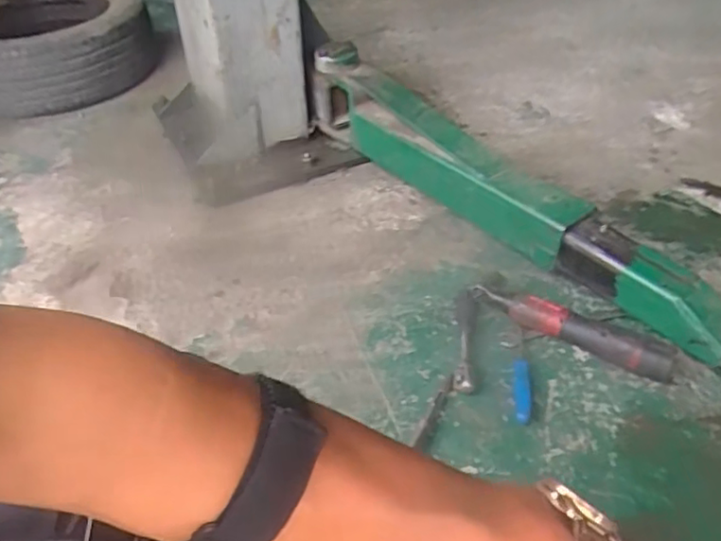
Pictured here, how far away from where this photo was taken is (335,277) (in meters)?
1.05

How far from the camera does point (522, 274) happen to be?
102.5 centimetres

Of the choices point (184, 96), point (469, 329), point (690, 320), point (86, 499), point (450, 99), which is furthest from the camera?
point (450, 99)

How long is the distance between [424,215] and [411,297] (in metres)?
0.23

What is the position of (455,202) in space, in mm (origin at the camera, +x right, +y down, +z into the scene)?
(170, -122, 1140)

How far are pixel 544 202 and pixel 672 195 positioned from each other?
0.35 metres

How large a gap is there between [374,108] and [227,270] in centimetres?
42.2

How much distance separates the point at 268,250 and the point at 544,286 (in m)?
0.46

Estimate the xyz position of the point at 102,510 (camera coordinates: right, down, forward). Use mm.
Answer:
(-95, 88, 228)

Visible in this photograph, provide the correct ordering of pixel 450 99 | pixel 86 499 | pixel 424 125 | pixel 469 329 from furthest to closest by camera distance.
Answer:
pixel 450 99, pixel 424 125, pixel 469 329, pixel 86 499

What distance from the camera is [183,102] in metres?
1.37

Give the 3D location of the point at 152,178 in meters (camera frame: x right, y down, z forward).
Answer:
(-0.404, -0.180, 1.215)

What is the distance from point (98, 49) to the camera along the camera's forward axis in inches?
56.79

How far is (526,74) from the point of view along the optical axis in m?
1.51

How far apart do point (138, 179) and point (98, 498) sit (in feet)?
3.60

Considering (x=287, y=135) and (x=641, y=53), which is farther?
(x=641, y=53)

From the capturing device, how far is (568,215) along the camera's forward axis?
38.31 inches

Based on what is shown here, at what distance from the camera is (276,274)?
3.467 feet

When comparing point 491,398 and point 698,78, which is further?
point 698,78

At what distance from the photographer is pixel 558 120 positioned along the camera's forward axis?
139.8 centimetres

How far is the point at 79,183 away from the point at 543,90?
3.421ft

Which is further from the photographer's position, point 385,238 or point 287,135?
point 287,135

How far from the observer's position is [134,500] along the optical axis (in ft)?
0.73
